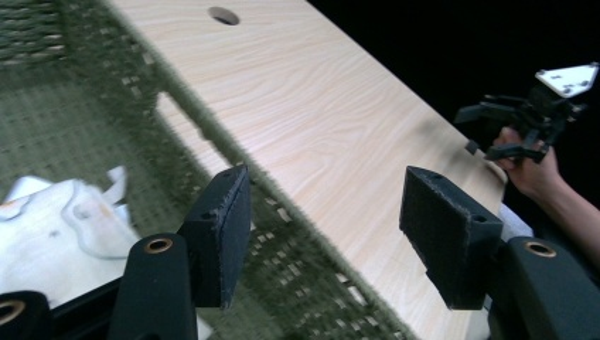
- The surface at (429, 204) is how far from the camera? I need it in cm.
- Maybe 8.6 centimetres.
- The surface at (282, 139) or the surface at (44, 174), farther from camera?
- The surface at (282, 139) lies farther out.
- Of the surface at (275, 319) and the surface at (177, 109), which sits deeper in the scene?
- The more distant is the surface at (177, 109).
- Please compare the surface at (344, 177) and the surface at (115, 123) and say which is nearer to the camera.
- The surface at (115, 123), by the look of it.
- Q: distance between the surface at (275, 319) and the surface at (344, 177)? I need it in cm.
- The distance is about 19.3 centimetres.
